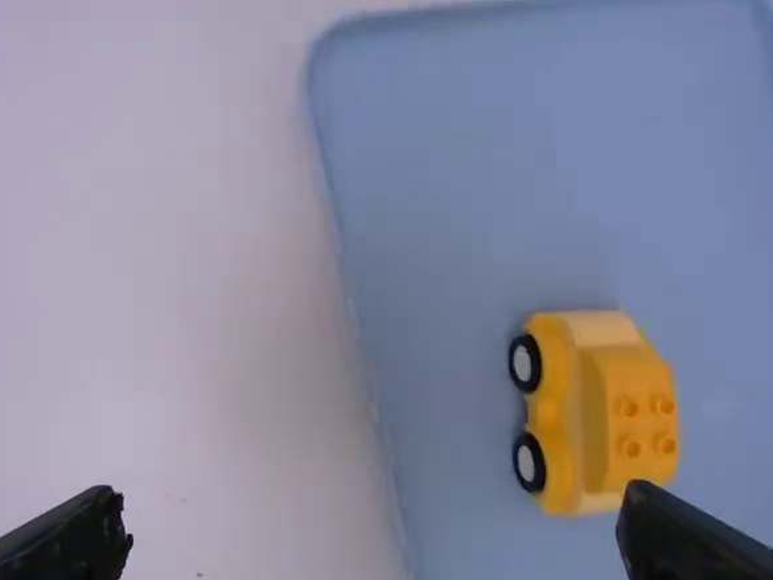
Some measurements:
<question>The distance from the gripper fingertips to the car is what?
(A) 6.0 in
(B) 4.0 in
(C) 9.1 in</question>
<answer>(A) 6.0 in</answer>
